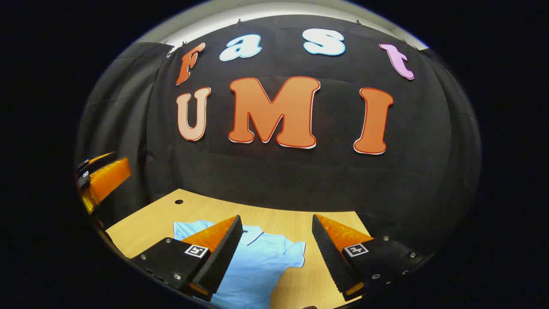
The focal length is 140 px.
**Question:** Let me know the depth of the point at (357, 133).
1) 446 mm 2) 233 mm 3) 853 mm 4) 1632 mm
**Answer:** 1

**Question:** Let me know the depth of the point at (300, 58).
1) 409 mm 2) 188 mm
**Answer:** 1

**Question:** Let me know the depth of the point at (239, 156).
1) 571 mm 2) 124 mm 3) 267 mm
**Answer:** 1

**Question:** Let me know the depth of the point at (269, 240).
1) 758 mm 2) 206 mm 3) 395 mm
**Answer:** 3

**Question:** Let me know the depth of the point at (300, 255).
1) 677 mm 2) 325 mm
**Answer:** 2

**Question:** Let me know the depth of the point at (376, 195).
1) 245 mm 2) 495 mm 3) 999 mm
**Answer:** 2

